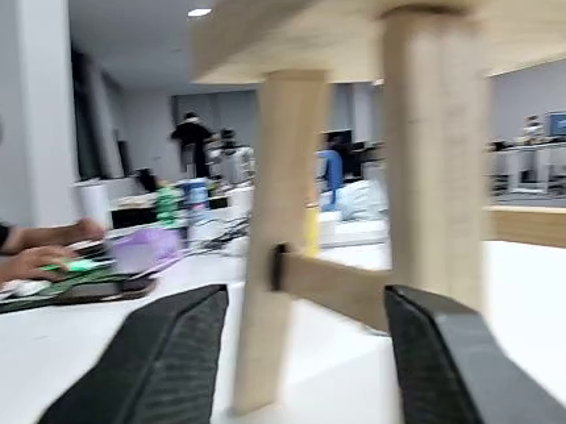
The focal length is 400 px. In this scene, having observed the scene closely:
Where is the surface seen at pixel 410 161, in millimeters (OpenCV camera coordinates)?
(37, -15, 119)

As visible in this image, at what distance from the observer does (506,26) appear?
0.507ft

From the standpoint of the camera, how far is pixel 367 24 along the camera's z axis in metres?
0.140

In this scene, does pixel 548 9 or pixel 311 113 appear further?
pixel 311 113

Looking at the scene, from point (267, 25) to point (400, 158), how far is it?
67 millimetres

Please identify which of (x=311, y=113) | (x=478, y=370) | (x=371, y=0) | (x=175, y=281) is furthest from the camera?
(x=175, y=281)

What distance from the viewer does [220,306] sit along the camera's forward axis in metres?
0.094

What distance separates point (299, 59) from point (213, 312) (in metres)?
0.136

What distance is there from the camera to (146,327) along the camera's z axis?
7.0cm

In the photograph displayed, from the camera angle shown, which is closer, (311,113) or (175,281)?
(311,113)

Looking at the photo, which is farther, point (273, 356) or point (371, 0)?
point (273, 356)

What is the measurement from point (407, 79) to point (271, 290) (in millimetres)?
151

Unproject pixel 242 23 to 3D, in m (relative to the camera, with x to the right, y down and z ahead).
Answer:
(-0.015, -0.071, 0.165)

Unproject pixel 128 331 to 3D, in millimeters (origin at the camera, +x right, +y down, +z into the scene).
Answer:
(-27, 21, 69)

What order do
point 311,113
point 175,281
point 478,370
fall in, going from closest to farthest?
point 478,370 → point 311,113 → point 175,281

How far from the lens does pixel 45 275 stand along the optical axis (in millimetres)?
779

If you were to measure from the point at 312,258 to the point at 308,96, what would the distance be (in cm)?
8.6

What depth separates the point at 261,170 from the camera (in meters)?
0.218

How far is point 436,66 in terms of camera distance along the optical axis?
0.399ft

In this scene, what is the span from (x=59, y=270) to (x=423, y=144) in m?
0.829

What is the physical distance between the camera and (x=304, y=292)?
0.190m

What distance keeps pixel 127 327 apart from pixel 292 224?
0.514ft

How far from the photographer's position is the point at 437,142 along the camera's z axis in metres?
0.121
